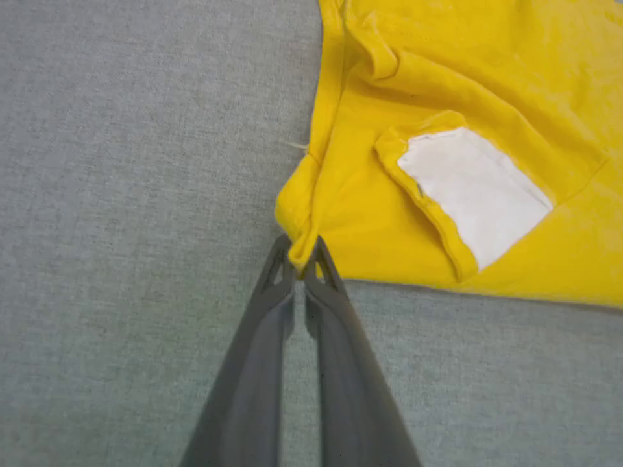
> Quick check: how far is the point at (x=300, y=394) from the point at (x=171, y=126) (metres)? Leave out the unit.
0.132
> If you stretched a string from the point at (x=485, y=191) straight to the point at (x=154, y=395), how long would it be (metres)? Leave out the unit.
0.164
> What's the camera's distance to the point at (x=300, y=394) (metres)? Leave out the unit.
0.128
> Of the point at (x=542, y=199) and the point at (x=154, y=395), which lies nearer to the camera?
point at (x=154, y=395)
> what depth is the point at (x=485, y=191) at
Measure in metres. Leave out the unit.
0.147
> I'd like the distance from the camera to the point at (x=65, y=374). Measure in metres. Leave out the unit.
0.113
